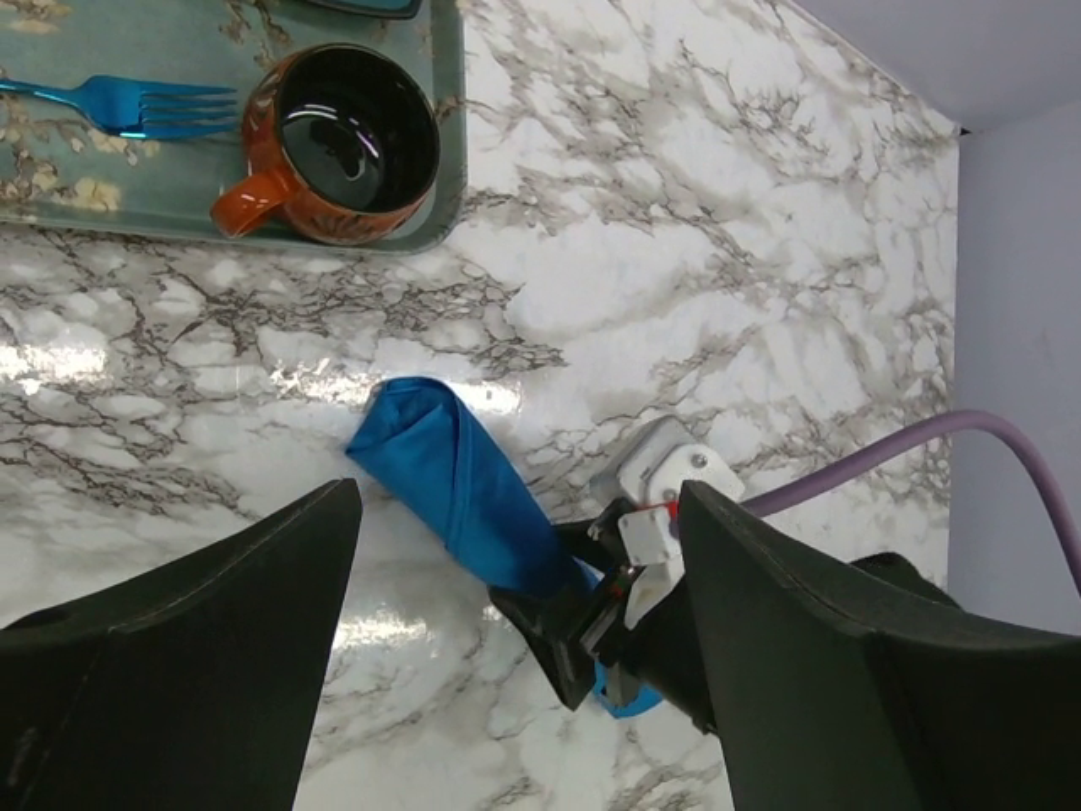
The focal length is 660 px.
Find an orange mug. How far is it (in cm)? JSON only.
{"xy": [340, 125], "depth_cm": 31.5}
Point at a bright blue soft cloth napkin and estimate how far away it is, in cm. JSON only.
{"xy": [423, 443], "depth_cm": 33.2}
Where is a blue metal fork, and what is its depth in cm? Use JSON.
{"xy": [156, 110], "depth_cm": 27.9}
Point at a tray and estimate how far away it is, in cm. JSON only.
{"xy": [70, 176], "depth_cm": 26.6}
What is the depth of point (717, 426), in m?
0.507
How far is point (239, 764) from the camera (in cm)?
9.2
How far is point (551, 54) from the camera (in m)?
0.414
